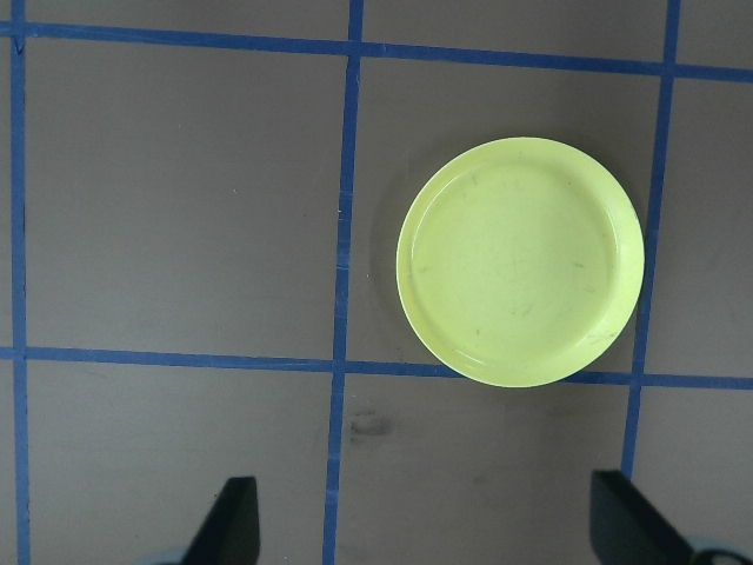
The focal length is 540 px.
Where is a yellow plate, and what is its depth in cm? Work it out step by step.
Location: (521, 241)
Edges: (520, 138), (520, 386)
Size in pixels = 386 - 138 = 248 px
Physical size ~ 18.6 cm
Distance = focal length * physical size / size in pixels = 540 * 18.6 / 248 = 40.5 cm
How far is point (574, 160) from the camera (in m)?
0.401
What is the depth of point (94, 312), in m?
0.415
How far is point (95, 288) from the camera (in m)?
0.413
